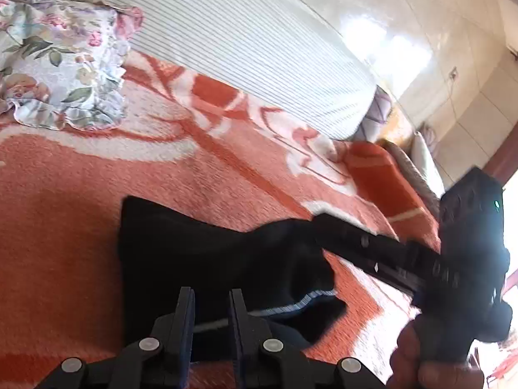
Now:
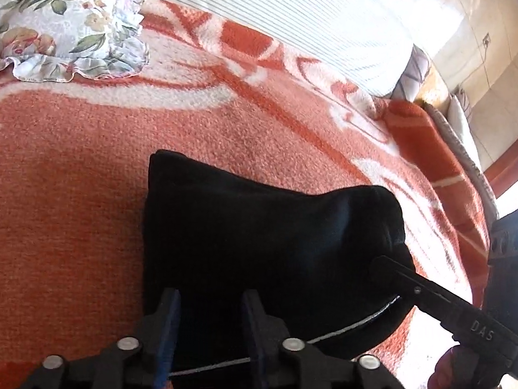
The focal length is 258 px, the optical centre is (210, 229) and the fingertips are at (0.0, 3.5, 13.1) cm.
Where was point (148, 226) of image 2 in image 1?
[120, 256]
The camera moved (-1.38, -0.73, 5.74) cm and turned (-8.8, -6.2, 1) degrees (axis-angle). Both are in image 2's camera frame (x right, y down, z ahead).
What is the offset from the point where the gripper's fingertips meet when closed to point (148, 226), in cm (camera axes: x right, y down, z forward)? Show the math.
Same point in image 1: (120, 256)
Lens distortion: too large to triangulate
Estimated depth ≈ 14.5 cm
Right of the camera = (x - centre x) * depth / focal length = (148 - 210) * 14.5 / 258 = -3.5 cm
Down from the camera = (y - centre y) * depth / focal length = (226 - 229) * 14.5 / 258 = -0.2 cm
Offset = (right, down, depth) - fingertips = (-3.5, -0.2, 14.5) - (0.0, 3.5, 13.1) = (-3.5, -3.7, 1.4) cm
Between the fingers? no
